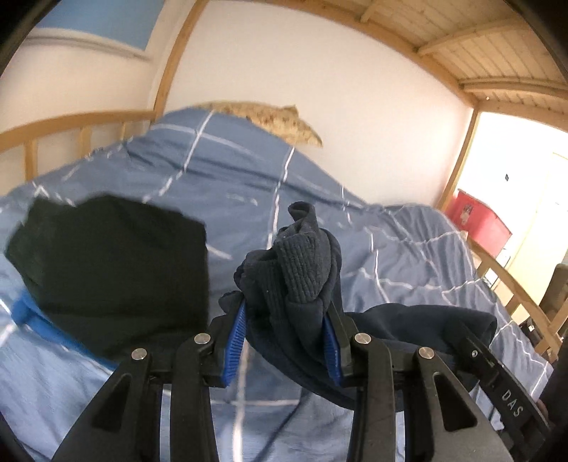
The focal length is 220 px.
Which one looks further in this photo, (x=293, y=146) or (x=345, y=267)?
(x=293, y=146)

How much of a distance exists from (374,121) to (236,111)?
0.766 meters

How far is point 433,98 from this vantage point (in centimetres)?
88.9

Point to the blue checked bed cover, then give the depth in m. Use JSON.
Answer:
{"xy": [212, 185], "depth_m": 0.623}

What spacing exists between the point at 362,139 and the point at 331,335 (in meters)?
1.217

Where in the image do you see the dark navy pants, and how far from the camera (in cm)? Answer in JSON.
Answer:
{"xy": [302, 277], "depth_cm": 9.8}

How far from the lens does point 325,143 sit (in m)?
1.071

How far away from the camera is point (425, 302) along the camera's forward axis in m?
0.500

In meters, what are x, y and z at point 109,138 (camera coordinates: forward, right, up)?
(0.678, -0.780, 0.469)

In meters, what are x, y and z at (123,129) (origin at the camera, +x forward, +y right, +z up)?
(0.734, -0.755, 0.531)

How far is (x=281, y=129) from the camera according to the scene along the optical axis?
75.8 cm

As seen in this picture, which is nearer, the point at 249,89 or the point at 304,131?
the point at 304,131

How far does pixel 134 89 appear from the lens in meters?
0.741

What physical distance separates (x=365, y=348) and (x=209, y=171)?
0.710 m

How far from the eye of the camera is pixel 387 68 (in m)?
0.844

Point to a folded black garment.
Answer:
(113,269)

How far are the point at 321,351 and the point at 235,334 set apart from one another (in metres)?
0.041

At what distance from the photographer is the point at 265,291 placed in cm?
9.8

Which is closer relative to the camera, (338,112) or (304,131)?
(304,131)

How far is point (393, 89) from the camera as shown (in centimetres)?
90.3
